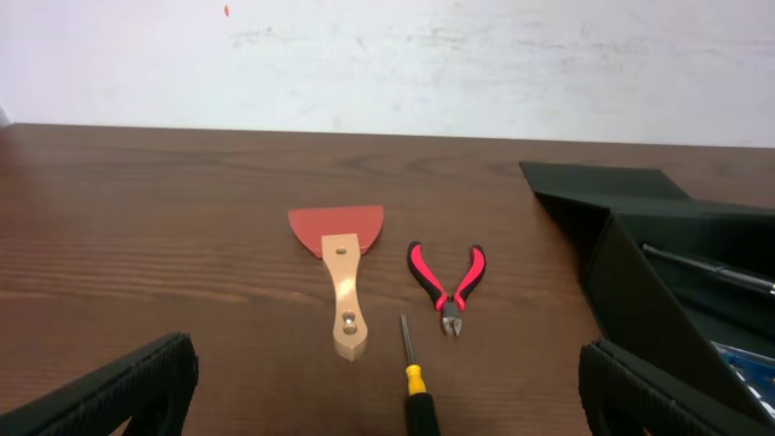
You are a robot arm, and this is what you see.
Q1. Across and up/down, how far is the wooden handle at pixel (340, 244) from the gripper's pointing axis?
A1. 4.6 cm left, 11.0 cm down.

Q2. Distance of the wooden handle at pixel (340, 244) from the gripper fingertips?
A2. ~27.5 cm.

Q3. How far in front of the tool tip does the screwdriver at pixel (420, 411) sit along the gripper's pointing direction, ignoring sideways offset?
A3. ~9.3 cm.

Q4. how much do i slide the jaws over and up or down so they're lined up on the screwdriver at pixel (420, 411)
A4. 1.9 cm right, 13.9 cm down.

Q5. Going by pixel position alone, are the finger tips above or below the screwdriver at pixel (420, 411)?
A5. Above.

